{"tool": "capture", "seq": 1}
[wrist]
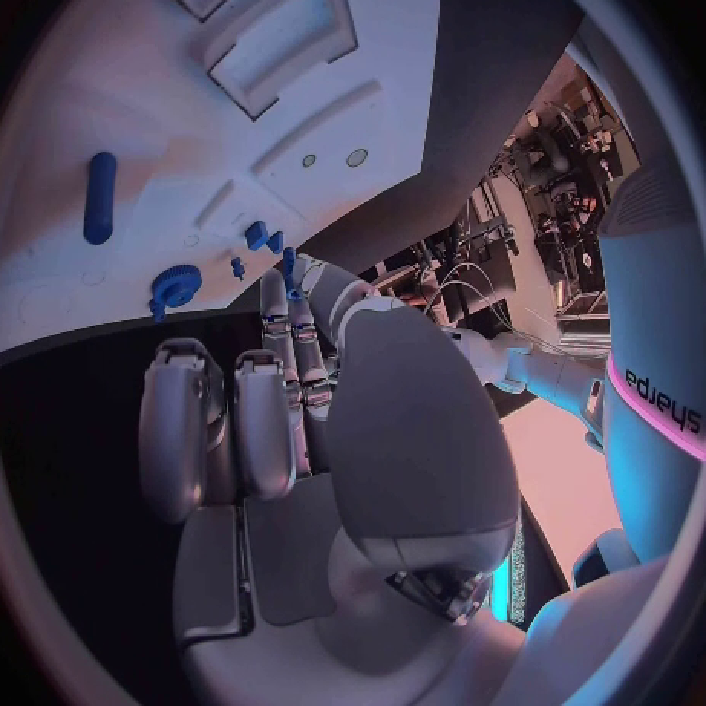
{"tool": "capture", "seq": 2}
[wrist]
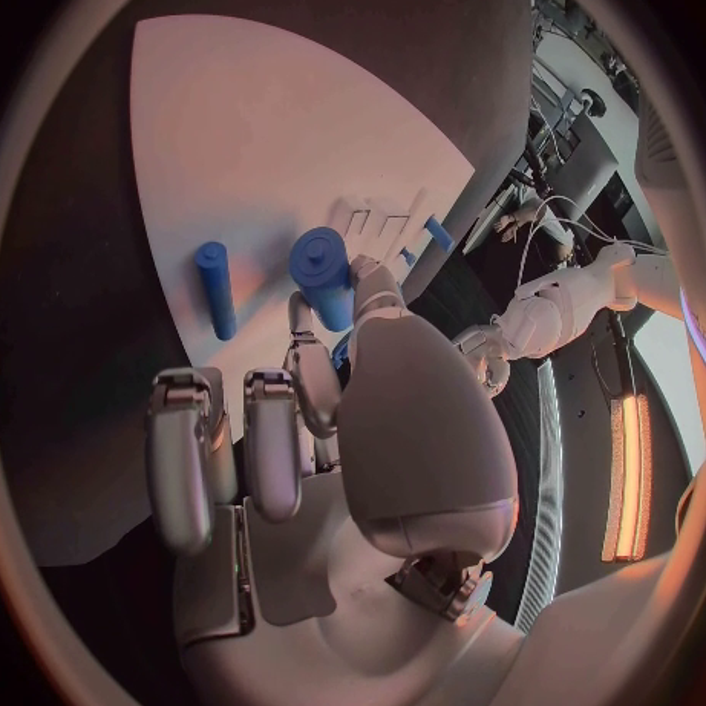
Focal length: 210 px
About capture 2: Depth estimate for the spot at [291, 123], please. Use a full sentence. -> The spot at [291, 123] has a depth from the camera of 6.4 centimeters.
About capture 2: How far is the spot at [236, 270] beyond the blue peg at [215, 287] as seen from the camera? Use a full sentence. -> Relative to the blue peg at [215, 287], the spot at [236, 270] is further back by 2.2 centimeters.
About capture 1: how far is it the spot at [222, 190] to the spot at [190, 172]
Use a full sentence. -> The vector from the spot at [222, 190] to the spot at [190, 172] has a length of 3.3 centimeters.
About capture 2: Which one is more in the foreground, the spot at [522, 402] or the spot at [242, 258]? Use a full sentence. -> Of the spot at [242, 258] and the spot at [522, 402], the one nearer the lens is the spot at [242, 258].
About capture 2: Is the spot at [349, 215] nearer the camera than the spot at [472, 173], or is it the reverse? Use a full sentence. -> In the comparison between the spot at [349, 215] and the spot at [472, 173], the closer to the camera is the spot at [349, 215].
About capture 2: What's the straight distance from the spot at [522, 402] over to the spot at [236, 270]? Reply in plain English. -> Straight-line distance, the spot at [522, 402] to the spot at [236, 270]: 261.1 centimeters.
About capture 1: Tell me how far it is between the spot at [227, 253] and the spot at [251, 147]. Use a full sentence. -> From the spot at [227, 253] to the spot at [251, 147] it is 12.4 centimeters.
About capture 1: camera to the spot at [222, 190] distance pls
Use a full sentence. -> Judging by eye, the spot at [222, 190] is 12.5 centimeters from the camera.
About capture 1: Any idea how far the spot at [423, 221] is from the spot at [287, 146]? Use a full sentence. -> The spot at [287, 146] lies at a distance from the spot at [423, 221] of about 42.6 centimeters.
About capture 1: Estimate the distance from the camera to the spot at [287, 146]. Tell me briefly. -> The depth of the spot at [287, 146] is 11.9 centimeters.
